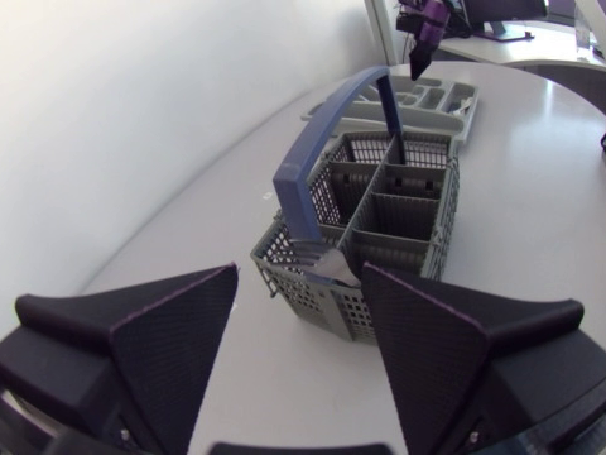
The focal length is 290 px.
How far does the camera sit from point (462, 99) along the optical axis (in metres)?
0.567

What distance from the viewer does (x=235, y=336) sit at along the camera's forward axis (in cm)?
33.2

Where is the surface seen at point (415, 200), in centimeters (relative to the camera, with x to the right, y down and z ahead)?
(10.5, -2.4, 25.1)

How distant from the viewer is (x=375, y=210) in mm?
283

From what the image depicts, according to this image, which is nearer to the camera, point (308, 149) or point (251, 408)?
point (308, 149)

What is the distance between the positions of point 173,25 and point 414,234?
69.8 centimetres

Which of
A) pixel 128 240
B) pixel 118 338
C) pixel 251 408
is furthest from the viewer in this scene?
pixel 128 240

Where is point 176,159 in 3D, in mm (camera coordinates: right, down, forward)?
(-313, -163, 642)

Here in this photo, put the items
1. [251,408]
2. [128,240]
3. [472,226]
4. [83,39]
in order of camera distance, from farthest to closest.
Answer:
[128,240] → [83,39] → [472,226] → [251,408]

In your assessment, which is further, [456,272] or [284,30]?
[284,30]

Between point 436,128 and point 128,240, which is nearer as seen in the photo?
point 436,128

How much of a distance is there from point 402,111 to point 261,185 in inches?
12.80

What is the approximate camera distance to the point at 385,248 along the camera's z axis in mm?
243

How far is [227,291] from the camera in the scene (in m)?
0.094

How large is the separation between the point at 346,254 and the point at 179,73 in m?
0.617

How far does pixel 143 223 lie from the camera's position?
2.004ft

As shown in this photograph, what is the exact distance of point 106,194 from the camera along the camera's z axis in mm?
523

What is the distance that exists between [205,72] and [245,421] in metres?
0.741

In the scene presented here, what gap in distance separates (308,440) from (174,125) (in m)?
0.676

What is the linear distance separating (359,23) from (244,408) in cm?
147.2

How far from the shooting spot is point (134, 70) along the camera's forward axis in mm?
489

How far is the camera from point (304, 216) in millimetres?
169

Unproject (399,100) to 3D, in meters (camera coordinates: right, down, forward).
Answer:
(0.244, -0.314, 0.639)
